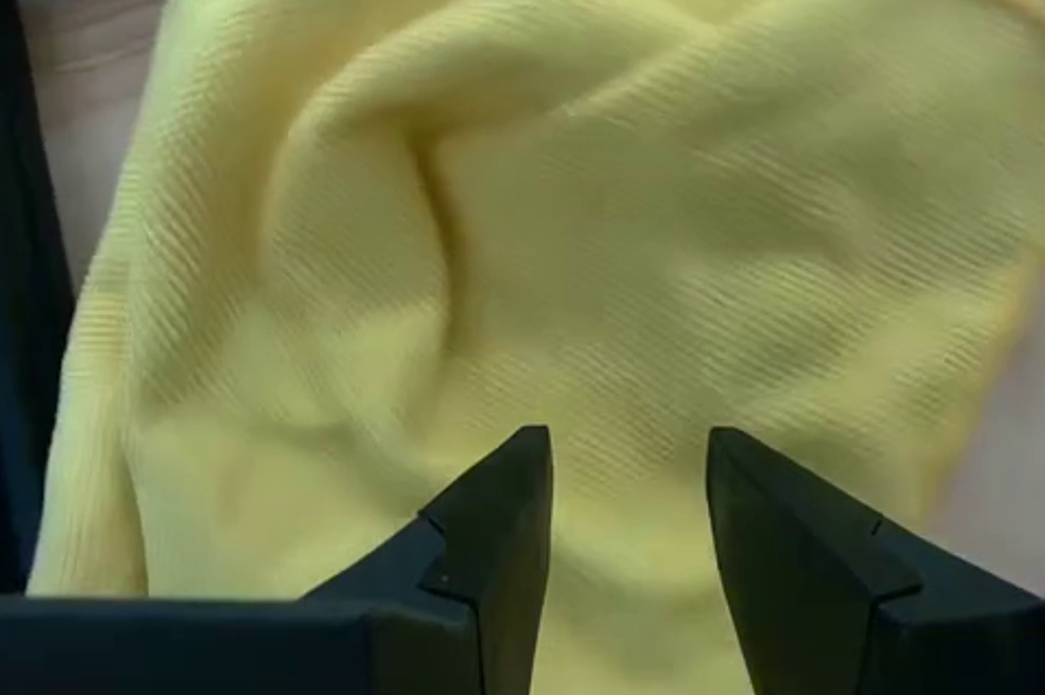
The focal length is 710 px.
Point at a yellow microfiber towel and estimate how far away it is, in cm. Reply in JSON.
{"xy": [635, 193], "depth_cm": 13.4}
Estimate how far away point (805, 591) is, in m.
0.071
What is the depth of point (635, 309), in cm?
14.1
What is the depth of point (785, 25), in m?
0.126
